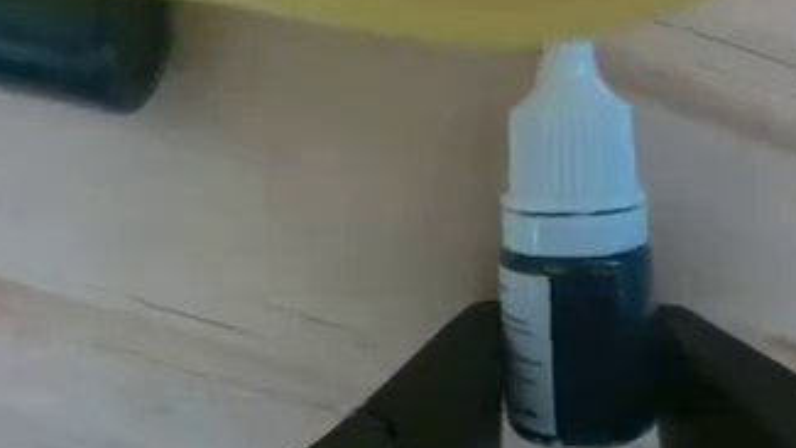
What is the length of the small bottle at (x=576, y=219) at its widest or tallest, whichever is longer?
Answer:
4.5cm
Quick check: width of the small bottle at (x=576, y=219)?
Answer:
1.6cm
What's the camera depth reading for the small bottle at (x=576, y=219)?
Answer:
8.7cm
